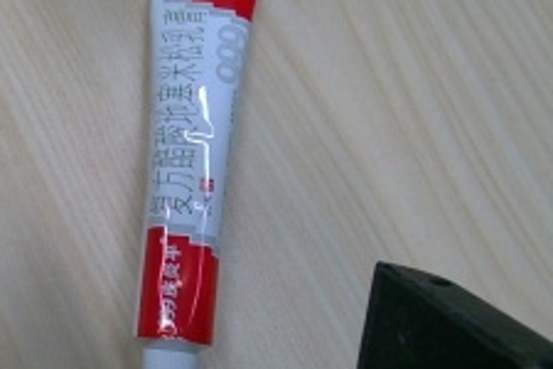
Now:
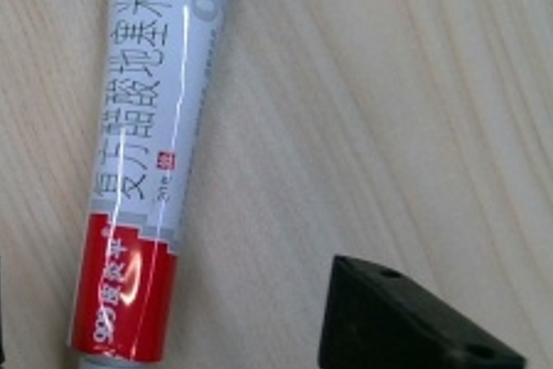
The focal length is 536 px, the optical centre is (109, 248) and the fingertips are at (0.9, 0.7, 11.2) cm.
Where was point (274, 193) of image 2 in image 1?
[288, 218]
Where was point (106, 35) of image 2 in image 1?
[152, 96]
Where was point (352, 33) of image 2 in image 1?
[336, 96]
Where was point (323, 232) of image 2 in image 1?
[330, 249]
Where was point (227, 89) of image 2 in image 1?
[244, 137]
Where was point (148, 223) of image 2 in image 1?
[196, 232]
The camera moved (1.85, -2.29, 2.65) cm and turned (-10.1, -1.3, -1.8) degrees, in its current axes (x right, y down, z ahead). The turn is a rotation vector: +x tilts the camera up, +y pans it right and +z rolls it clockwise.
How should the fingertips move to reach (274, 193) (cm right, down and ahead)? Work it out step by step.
Same point in image 1: (288, 218)
Lens distortion: small
Without the rotation = (288, 218) rotated by (10.1, 1.3, 1.8) degrees = (309, 127)
Parallax in y = 127 - 193 = -66 px
Pixels from centre = 127 - 248 = -121 px
Depth = (focal length * move down - pixels from centre * move ahead) / parallax = (536 * (-2.29) - (-121) * 2.65) / (-66) = (-1227.44 - (-320.65)) / (-66) = -906.79 / (-66) = 13.7 cm
Right of the camera = (x - centre x) * depth / focal length = (274 - 109) * 13.7 / 536 = 4.2 cm
Down from the camera = (y - centre y) * depth / focal length = (193 - 248) * 13.7 / 536 = -1.4 cm
From the fingertips = (right, down, depth) - fingertips = (4.2, -1.4, 13.7) - (0.9, 0.7, 11.2) = (3.3, -2.1, 2.5) cm
If I closed now, would that point be between the fingertips? no
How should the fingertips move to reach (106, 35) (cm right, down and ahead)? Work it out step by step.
Same point in image 1: (152, 96)
Lens distortion: small
Without the rotation = (152, 96) rotated by (10.1, 1.3, 1.8) degrees = (174, -11)
Parallax in x = 174 - 106 = 68 px
Pixels from centre = 174 - 109 = 65 px
Depth = (focal length * move right - pixels from centre * move ahead) / parallax = (536 * 1.85 - 65 * 2.65) / 68 = (991.6 - 172.25) / 68 = 819.35 / 68 = 12.0 cm
Right of the camera = (x - centre x) * depth / focal length = (106 - 109) * 12.0 / 536 = -0.1 cm
Down from the camera = (y - centre y) * depth / focal length = (35 - 248) * 12.0 / 536 = -4.8 cm
From the fingertips = (right, down, depth) - fingertips = (-0.1, -4.8, 12.0) - (0.9, 0.7, 11.2) = (-1.0, -5.5, 0.8) cm
If I closed now, would that point be between the fingertips? no
